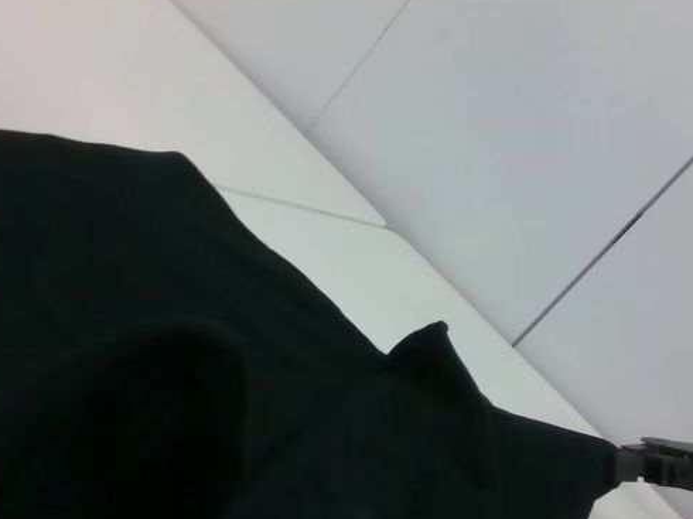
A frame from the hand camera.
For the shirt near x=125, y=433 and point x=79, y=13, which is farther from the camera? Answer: point x=79, y=13
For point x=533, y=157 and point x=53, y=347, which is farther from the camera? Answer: point x=533, y=157
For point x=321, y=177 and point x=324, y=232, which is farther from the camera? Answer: point x=321, y=177
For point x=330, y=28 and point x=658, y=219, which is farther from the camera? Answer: point x=330, y=28
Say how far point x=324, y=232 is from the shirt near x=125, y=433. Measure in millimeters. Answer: 489 mm
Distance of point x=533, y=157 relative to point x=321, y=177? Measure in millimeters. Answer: 243 mm
